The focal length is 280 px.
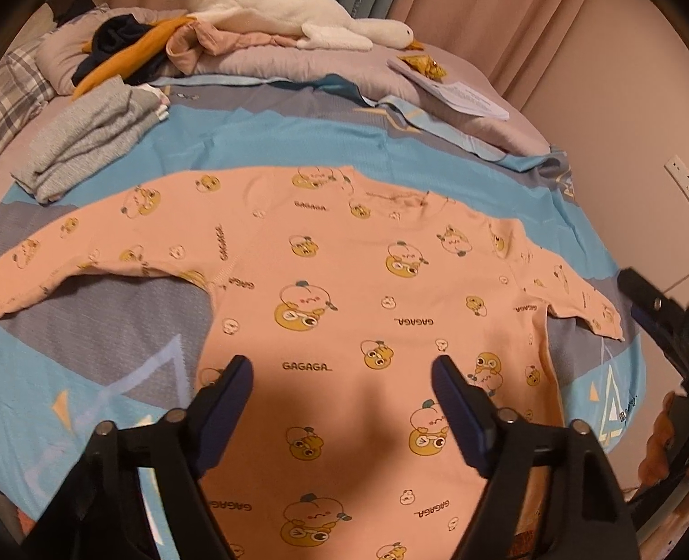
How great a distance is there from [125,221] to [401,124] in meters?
0.46

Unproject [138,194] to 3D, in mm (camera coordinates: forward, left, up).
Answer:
(218, 213, 90)

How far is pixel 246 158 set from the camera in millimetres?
291

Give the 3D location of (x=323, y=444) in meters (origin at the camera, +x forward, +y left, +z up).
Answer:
(0.160, 0.014, -0.109)

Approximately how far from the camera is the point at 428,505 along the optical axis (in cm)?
15.0

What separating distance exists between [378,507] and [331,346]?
0.416 feet

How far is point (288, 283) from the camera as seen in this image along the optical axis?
22.0 cm

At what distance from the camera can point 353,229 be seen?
27.0cm

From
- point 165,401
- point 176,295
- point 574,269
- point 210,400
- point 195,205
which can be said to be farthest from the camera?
point 574,269

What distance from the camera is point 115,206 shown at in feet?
0.68

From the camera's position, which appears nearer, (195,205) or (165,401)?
(165,401)

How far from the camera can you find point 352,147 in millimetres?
357

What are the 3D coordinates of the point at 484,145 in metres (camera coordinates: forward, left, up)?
(0.515, -0.314, 0.304)

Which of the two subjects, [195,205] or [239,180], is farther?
[239,180]

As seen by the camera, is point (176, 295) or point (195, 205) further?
point (195, 205)

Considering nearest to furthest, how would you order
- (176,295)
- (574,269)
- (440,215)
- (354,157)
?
(176,295), (440,215), (354,157), (574,269)

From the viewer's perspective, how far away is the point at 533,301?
0.28 meters

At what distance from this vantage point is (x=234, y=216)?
23.7cm

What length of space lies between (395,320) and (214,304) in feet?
0.47

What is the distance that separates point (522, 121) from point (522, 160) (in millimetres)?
294

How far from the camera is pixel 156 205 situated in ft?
0.71

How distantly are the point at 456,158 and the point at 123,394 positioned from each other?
54.8 centimetres

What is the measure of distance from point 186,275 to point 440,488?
259 mm
